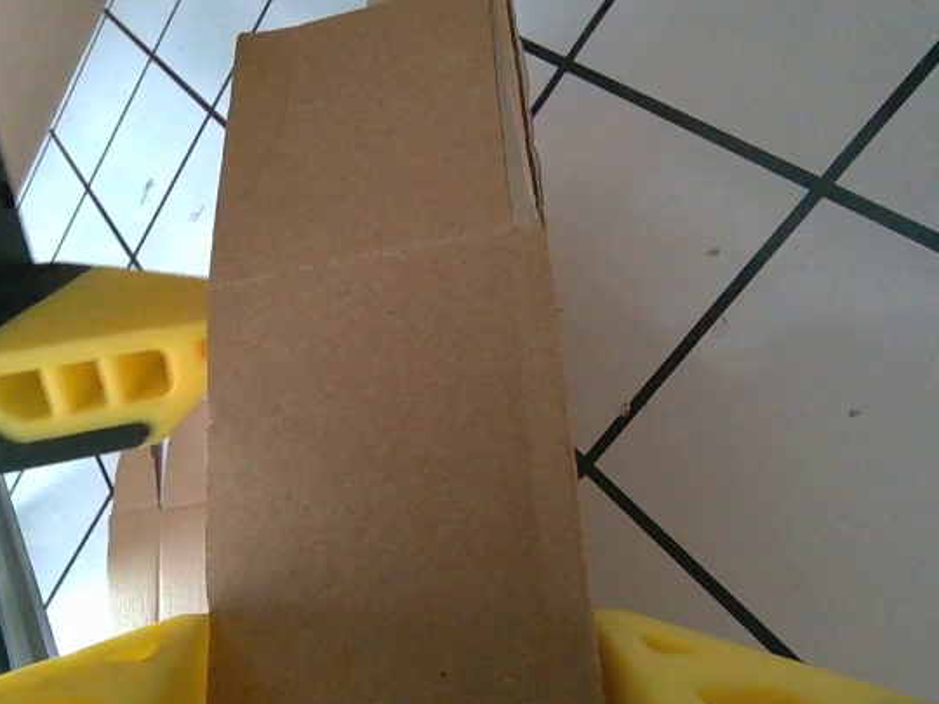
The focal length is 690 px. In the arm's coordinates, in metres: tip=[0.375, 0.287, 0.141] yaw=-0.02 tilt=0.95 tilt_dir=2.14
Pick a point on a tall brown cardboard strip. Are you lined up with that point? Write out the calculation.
Tall brown cardboard strip: at (392, 496)
Spot straight below the gripper: (397, 650)
Offset right in the image ≈ 0.008 m
Offset up in the image ≈ 0.019 m
Image right, in the arm's axes = (cos(yaw), sin(yaw)) = (cos(-0.02), sin(-0.02)) = (1.000, -0.020)
Image up, in the arm's axes = (-sin(yaw), cos(yaw)) = (0.020, 1.000)
Move = offset right × image right + offset up × image up = 0.008 × (1.000, -0.020) + 0.019 × (0.020, 1.000) = (0.008, 0.019) m
New position = tip + move = (0.375, 0.287) + (0.008, 0.019) = (0.383, 0.306) m
Length of the move = √(0.008² + 0.019²) = 0.021 m
Lined up (within 0.02 m)? 0.021 ≥ 0.02, so no
